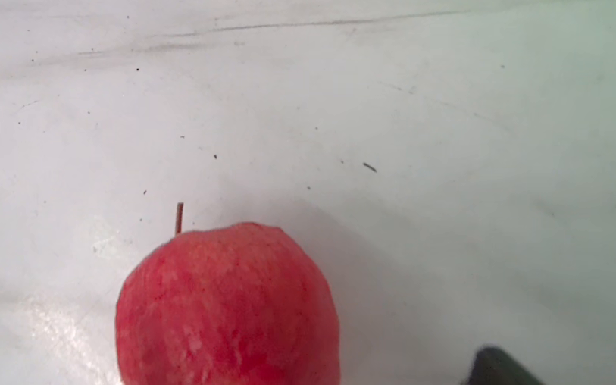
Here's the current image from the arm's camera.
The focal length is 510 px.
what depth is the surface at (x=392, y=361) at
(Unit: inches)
Close to 6.8 inches.
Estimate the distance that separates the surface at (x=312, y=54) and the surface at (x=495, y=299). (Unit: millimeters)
That's roughly 92 millimeters.
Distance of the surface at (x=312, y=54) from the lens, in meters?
Roughly 0.182 meters from the viewpoint.
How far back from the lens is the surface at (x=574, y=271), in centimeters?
16.8 centimeters.
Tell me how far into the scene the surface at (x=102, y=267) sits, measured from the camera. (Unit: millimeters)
Roughly 186 millimeters.
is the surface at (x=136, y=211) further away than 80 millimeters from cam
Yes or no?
yes
